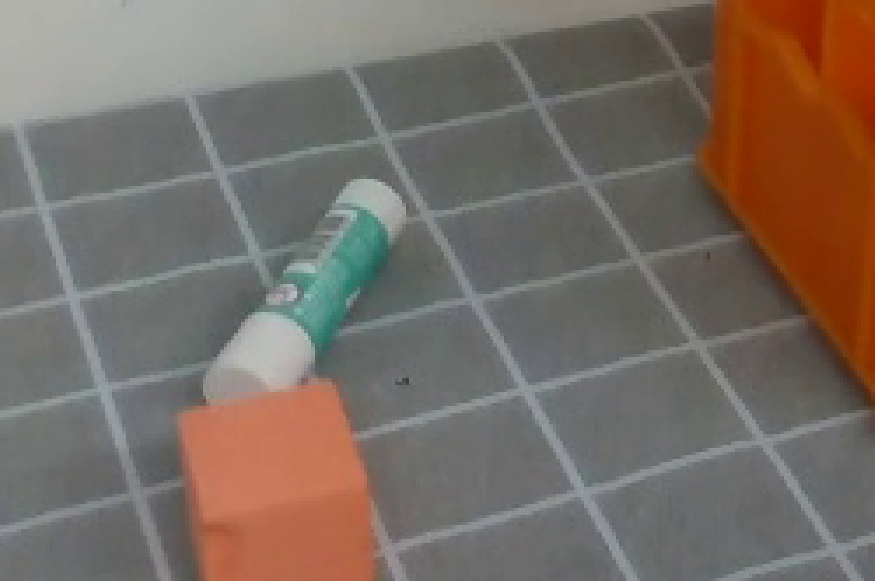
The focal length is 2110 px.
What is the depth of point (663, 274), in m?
0.582
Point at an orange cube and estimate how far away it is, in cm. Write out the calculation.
Location: (278, 474)
Edges: (192, 526), (365, 484)
Size in the image = √((365 - 192)² + (526 - 484)²) = 178 px
True size ≈ 3.8 cm
Distance = focal length · true size / size in the image = 2110 · 3.8 / 178 = 45.0 cm
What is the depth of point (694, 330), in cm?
56.3
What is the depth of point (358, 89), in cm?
65.1
